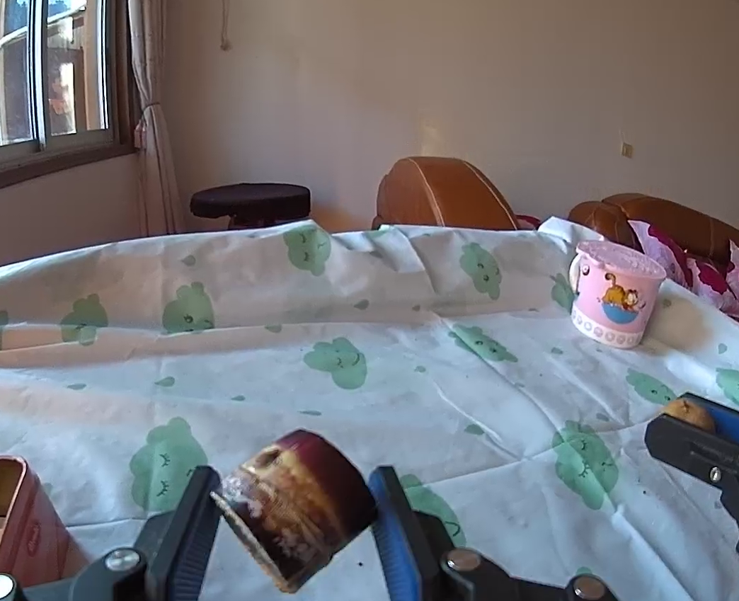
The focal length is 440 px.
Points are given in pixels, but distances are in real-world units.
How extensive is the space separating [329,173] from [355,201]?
21.9 cm

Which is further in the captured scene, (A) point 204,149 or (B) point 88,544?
(A) point 204,149

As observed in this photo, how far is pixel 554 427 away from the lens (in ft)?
0.82

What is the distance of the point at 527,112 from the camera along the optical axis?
2292 millimetres

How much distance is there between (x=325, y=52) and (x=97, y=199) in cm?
144.1

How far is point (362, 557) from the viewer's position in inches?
6.35

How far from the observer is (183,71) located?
2.10 m

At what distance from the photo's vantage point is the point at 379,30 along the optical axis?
2.11 metres

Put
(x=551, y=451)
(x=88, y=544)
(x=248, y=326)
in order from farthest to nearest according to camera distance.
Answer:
1. (x=248, y=326)
2. (x=551, y=451)
3. (x=88, y=544)

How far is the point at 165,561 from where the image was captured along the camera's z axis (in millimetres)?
64

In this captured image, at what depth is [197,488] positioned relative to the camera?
92 mm

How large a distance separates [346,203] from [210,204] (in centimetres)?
83.7

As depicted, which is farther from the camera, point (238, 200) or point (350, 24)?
point (350, 24)

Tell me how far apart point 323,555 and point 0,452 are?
229mm

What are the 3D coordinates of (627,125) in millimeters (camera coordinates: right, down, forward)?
(1710, -1185, 2298)

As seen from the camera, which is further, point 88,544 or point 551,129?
point 551,129

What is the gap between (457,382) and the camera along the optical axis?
0.963ft

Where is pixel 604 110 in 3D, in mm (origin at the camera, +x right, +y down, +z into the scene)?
(1522, -1237, 2268)

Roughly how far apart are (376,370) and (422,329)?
3.19 inches

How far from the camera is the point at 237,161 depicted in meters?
2.33

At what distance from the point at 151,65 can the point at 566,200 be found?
2463 mm

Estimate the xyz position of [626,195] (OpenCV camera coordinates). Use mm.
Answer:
(1664, -723, 2384)

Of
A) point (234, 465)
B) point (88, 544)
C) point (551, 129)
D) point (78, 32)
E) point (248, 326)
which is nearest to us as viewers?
point (88, 544)
